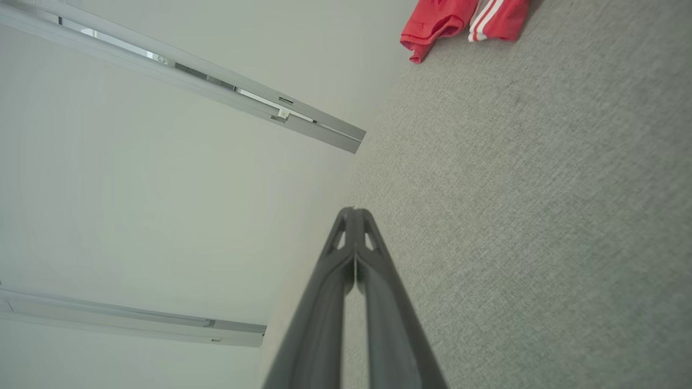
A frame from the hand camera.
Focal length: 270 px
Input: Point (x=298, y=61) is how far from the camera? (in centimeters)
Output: 62 cm
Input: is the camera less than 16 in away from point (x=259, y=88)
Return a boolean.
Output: false
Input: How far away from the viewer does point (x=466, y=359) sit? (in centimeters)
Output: 16 cm
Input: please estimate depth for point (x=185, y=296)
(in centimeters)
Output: 105 cm
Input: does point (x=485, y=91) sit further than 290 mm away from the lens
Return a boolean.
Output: false
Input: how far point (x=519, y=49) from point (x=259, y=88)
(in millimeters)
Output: 592 mm
